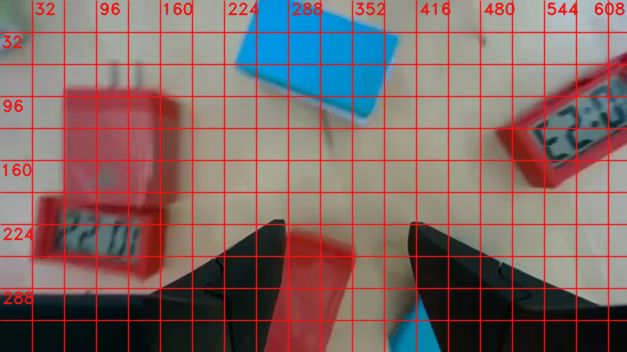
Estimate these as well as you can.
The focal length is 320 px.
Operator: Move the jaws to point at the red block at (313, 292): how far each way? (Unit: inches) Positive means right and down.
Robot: [-0.5, 1.8]
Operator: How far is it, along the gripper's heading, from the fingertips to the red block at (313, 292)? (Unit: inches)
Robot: 1.0
